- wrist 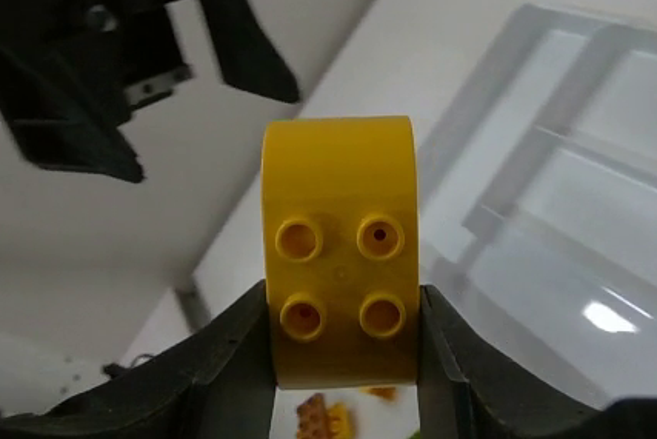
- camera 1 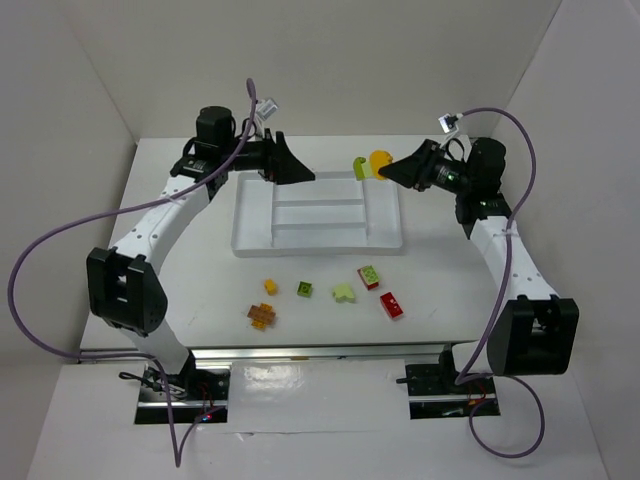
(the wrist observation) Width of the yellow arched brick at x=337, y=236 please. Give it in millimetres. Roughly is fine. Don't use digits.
thirty-one millimetres
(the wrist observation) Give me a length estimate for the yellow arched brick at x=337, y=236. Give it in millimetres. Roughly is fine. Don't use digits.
fifty-eight millimetres
